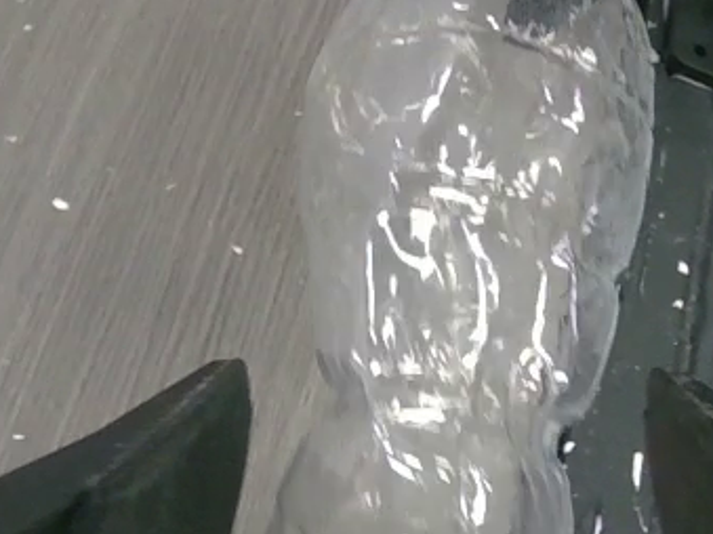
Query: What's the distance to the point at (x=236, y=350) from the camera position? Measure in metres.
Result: 0.326 metres
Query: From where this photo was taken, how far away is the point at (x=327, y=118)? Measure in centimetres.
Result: 13.2 centimetres
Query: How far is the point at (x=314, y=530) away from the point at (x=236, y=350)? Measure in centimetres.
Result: 20.7 centimetres
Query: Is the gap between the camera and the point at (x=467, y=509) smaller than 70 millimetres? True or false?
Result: false
